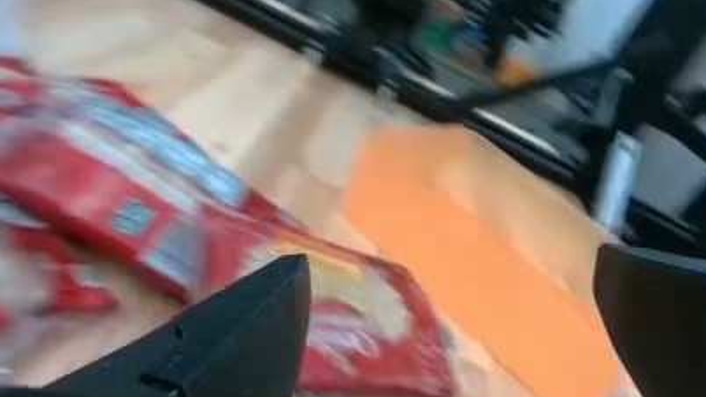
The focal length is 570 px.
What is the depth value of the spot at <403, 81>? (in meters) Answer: roughly 0.780 meters
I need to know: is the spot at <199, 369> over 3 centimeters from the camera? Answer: yes
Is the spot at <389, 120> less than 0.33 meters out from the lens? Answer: no
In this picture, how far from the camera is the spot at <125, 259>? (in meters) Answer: roughly 0.310 meters
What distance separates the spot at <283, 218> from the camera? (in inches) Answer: roughly 16.9 inches
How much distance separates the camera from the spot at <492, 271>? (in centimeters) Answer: roughly 43.0 centimeters
